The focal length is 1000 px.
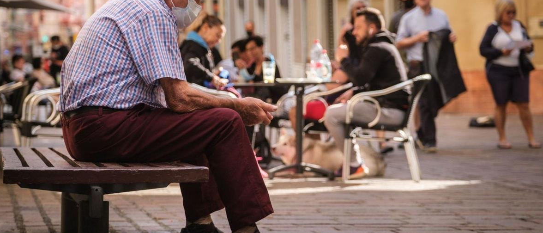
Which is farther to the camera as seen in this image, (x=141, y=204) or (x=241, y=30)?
(x=241, y=30)

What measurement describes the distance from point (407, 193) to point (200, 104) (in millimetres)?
3551

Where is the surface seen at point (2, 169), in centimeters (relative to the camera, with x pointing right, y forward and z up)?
(-111, 415, -22)

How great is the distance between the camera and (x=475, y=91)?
20.0m

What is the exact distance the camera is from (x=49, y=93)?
383 inches

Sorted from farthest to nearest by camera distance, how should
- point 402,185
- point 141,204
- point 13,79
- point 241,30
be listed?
1. point 241,30
2. point 13,79
3. point 402,185
4. point 141,204

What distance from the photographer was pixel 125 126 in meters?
4.43

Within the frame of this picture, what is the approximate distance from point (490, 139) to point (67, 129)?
32.6 feet

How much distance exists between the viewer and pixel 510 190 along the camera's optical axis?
26.0ft

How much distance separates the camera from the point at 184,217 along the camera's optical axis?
6.16 metres

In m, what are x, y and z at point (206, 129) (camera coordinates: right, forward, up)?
(-0.29, 4.44, -0.06)

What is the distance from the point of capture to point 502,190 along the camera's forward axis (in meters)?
7.95

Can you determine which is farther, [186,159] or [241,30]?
[241,30]

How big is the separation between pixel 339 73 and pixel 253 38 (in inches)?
71.9

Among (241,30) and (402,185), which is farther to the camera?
(241,30)

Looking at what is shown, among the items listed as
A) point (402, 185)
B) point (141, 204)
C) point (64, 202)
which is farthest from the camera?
point (402, 185)

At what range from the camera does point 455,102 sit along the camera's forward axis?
2037cm

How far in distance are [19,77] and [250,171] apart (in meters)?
19.9

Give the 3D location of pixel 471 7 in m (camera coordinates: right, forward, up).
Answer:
(4.26, 21.29, 2.32)

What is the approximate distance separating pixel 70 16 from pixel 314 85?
59.0 m

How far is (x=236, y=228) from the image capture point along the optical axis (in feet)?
14.4

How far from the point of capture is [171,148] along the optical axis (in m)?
4.48

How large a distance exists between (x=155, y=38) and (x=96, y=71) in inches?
12.5
